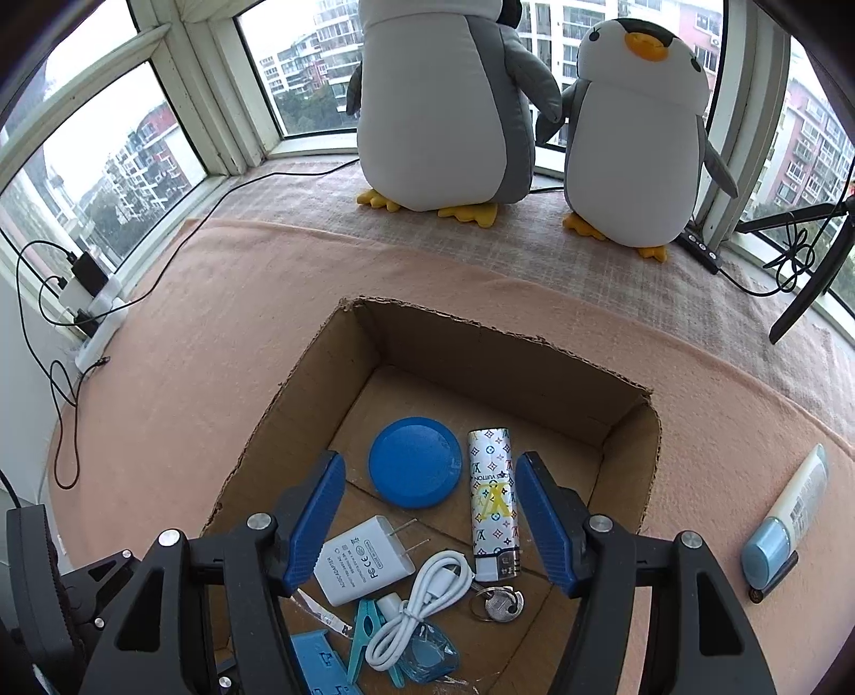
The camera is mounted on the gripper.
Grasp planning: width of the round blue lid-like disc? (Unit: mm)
48

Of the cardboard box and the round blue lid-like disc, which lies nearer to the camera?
round blue lid-like disc

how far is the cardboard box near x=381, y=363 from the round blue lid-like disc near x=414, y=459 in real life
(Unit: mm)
73

